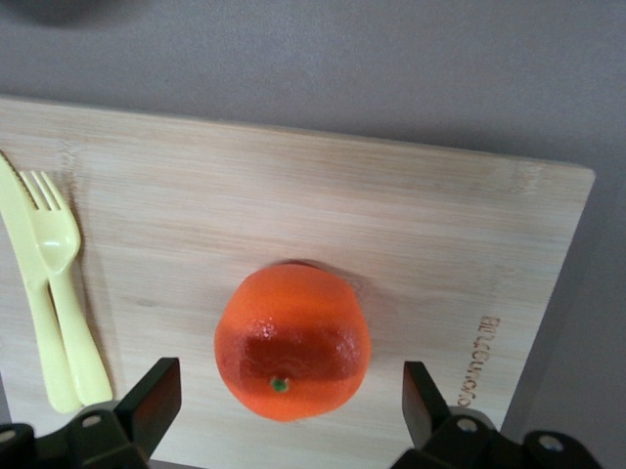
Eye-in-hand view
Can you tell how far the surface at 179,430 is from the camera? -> Close to 258 mm.
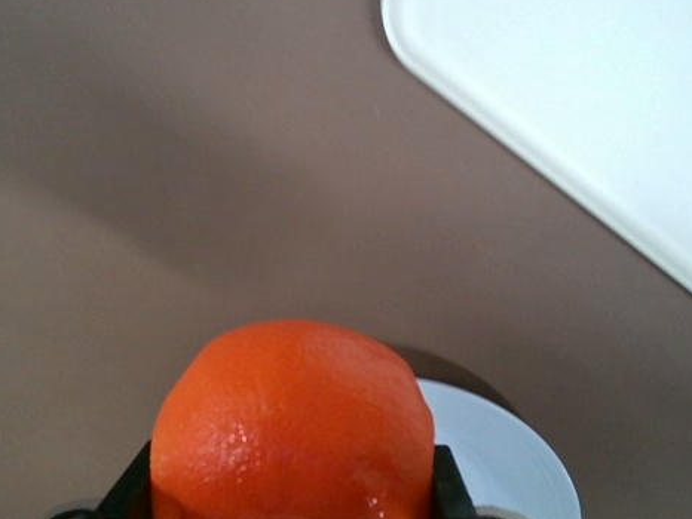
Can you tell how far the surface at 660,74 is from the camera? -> Close to 257 mm.
